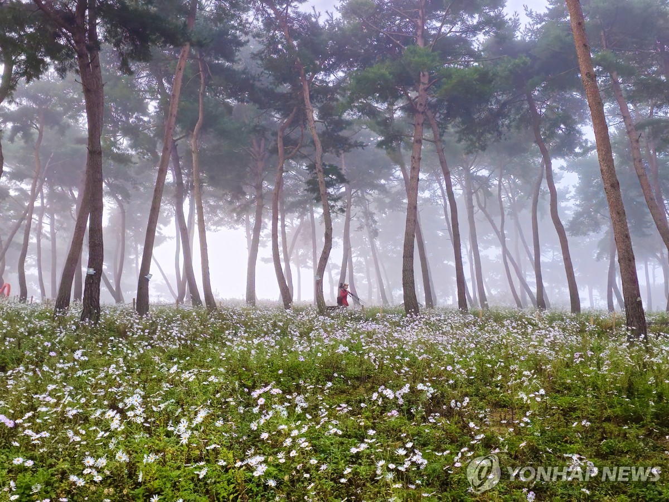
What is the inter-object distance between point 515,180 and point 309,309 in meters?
27.0

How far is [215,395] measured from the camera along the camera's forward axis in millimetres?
5488

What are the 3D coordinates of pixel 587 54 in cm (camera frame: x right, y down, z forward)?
(595, -460, 953)

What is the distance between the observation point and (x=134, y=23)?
10.6m

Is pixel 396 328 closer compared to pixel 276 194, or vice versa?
pixel 396 328

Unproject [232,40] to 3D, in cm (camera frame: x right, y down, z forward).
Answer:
(-425, -877, 1697)

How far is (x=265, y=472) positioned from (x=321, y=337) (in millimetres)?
4720

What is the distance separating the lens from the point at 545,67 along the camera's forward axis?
1788cm

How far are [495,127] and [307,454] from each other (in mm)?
17894

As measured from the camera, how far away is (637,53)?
17.4 meters

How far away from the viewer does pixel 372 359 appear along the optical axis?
22.6ft

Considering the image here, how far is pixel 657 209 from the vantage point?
14617 millimetres

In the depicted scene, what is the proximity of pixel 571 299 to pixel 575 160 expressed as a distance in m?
24.0

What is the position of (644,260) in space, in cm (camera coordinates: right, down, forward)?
(3645, 108, 4781)

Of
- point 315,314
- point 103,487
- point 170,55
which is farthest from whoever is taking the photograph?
point 170,55

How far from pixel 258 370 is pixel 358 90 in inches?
471

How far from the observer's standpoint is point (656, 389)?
523 centimetres

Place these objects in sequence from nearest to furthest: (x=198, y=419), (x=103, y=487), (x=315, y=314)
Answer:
(x=103, y=487), (x=198, y=419), (x=315, y=314)

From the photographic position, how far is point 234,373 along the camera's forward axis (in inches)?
246

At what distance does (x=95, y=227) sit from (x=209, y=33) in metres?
9.99

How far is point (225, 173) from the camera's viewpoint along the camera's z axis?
74.5 ft

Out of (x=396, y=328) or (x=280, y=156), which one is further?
(x=280, y=156)

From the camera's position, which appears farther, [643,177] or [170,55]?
[170,55]
